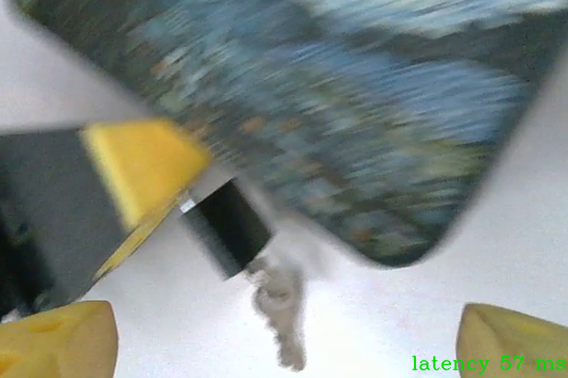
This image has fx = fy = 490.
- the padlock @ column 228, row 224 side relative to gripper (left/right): Left
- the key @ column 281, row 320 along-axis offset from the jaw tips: 3 inches
